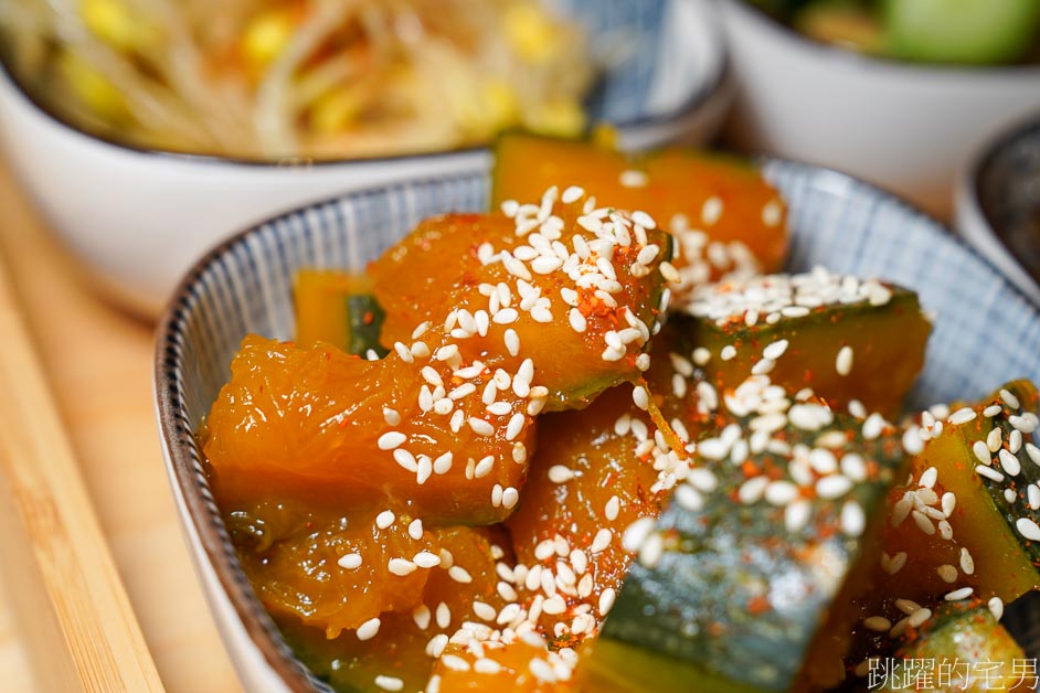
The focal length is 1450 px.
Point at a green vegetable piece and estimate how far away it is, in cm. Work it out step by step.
Pixel: (813, 337)
Edges: (691, 321), (923, 350)
Apparent size = √((923 - 691)² + (350 - 321)²) = 234 px
Physical size ≈ 2.8 cm
Depth = focal length · physical size / apparent size = 1450 · 2.8 / 234 = 17.4 cm
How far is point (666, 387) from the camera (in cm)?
17.1
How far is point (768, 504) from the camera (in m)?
0.143
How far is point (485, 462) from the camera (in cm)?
15.9
